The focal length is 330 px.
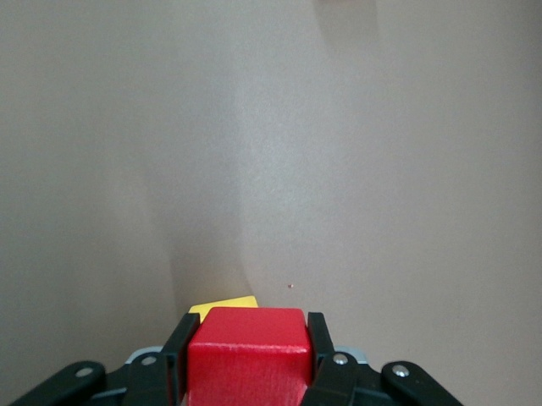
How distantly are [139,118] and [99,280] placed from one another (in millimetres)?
128

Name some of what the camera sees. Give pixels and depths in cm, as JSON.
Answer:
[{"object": "small matte deep red cube", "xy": [246, 355], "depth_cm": 12.8}]

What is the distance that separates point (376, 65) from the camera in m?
0.28

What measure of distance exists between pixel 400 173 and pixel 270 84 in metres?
0.13

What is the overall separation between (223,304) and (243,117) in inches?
5.86

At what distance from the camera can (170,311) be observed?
25.2 cm

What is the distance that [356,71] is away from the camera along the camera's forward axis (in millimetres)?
279

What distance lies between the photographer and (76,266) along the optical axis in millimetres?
245

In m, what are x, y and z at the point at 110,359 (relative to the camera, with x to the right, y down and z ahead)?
(-0.123, 0.116, 0.245)

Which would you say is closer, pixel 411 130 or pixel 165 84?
pixel 165 84

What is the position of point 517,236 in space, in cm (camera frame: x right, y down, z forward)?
(21.8, 2.7, 29.0)

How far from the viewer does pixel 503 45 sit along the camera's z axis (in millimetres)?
297

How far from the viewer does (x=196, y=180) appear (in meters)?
0.26

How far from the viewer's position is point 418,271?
0.28m

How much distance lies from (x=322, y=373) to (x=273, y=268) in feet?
0.52

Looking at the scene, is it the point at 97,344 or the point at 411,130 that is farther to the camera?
the point at 411,130

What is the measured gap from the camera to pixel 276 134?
10.56 inches
